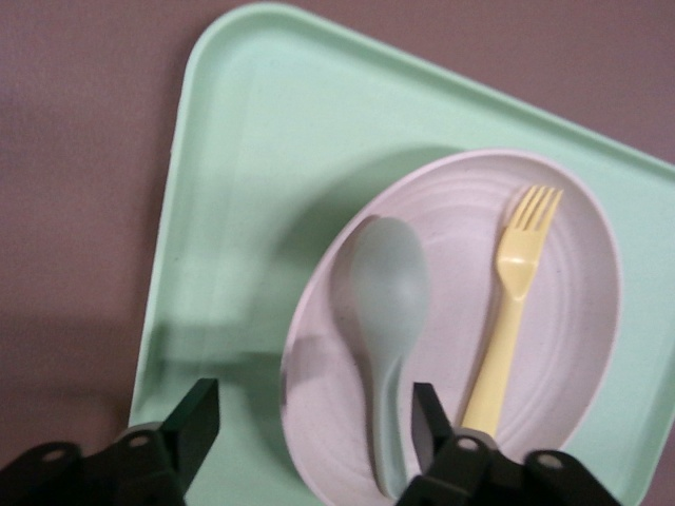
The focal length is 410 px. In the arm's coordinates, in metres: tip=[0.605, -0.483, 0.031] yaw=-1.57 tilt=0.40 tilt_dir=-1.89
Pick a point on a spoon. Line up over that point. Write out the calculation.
Spoon: at (390, 278)
Going straight down, the gripper lands at: (301, 388)
Offset right in the picture ≈ 0.040 m
Offset up in the picture ≈ 0.048 m
Picture right, in the arm's axes = (cos(yaw), sin(yaw)) = (cos(-1.57), sin(-1.57)) = (0.001, -1.000)
Picture up, in the arm's axes = (-sin(yaw), cos(yaw)) = (1.000, 0.001)
Move = offset right × picture right + offset up × picture up = 0.040 × (0.001, -1.000) + 0.048 × (1.000, 0.001) = (0.048, -0.040) m
New position = tip + move = (0.605, -0.483) + (0.048, -0.040) = (0.653, -0.523) m
Distance to move = √(0.048² + (-0.040)²) = 0.062 m
Already lined up (within 0.02 m)? 0.062 ≥ 0.02, so no
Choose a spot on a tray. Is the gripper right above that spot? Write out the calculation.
Tray: at (306, 115)
Going straight down, the gripper lands at: (301, 388)
Offset right in the picture ≈ 0.008 m
Offset up in the picture ≈ 0.117 m
Picture right, in the arm's axes = (cos(yaw), sin(yaw)) = (cos(-1.57), sin(-1.57)) = (0.001, -1.000)
Picture up, in the arm's axes = (-sin(yaw), cos(yaw)) = (1.000, 0.001)
Move = offset right × picture right + offset up × picture up = 0.008 × (0.001, -1.000) + 0.117 × (1.000, 0.001) = (0.117, -0.008) m
New position = tip + move = (0.605, -0.483) + (0.117, -0.008) = (0.722, -0.491) m
Distance to move = √(0.117² + (-0.008)²) = 0.117 m
Lined up (within 0.02 m)? 0.117 ≥ 0.02, so no
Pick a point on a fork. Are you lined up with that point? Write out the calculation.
Fork: at (521, 245)
Going straight down, the gripper lands at: (301, 388)
Offset right in the picture ≈ 0.118 m
Offset up in the picture ≈ 0.056 m
Picture right, in the arm's axes = (cos(yaw), sin(yaw)) = (cos(-1.57), sin(-1.57)) = (0.001, -1.000)
Picture up, in the arm's axes = (-sin(yaw), cos(yaw)) = (1.000, 0.001)
Move = offset right × picture right + offset up × picture up = 0.118 × (0.001, -1.000) + 0.056 × (1.000, 0.001) = (0.056, -0.118) m
New position = tip + move = (0.605, -0.483) + (0.056, -0.118) = (0.661, -0.601) m
Distance to move = √(0.056² + (-0.118)²) = 0.131 m
Lined up (within 0.02 m)? 0.131 ≥ 0.02, so no
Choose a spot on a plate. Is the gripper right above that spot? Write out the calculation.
Plate: at (458, 200)
Going straight down, the gripper lands at: (301, 388)
Offset right in the picture ≈ 0.079 m
Offset up in the picture ≈ 0.080 m
Picture right, in the arm's axes = (cos(yaw), sin(yaw)) = (cos(-1.57), sin(-1.57)) = (0.001, -1.000)
Picture up, in the arm's axes = (-sin(yaw), cos(yaw)) = (1.000, 0.001)
Move = offset right × picture right + offset up × picture up = 0.079 × (0.001, -1.000) + 0.080 × (1.000, 0.001) = (0.080, -0.079) m
New position = tip + move = (0.605, -0.483) + (0.080, -0.079) = (0.685, -0.562) m
Distance to move = √(0.080² + (-0.079)²) = 0.112 m
Lined up (within 0.02 m)? 0.112 ≥ 0.02, so no
